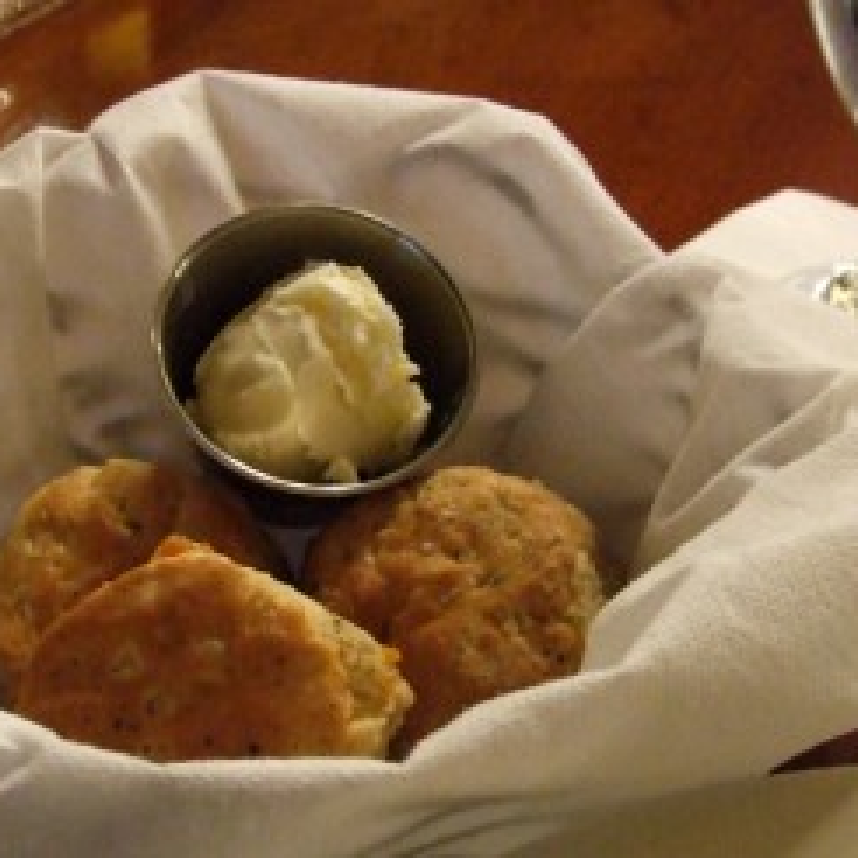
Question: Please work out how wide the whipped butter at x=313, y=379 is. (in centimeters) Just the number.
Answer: 4.5

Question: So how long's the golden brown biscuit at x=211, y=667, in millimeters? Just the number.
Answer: 69

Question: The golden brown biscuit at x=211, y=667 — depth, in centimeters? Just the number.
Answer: 52.9

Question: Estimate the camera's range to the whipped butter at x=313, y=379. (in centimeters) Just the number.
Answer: 59.4

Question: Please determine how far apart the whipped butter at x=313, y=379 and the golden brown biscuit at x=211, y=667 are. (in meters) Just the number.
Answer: 0.086

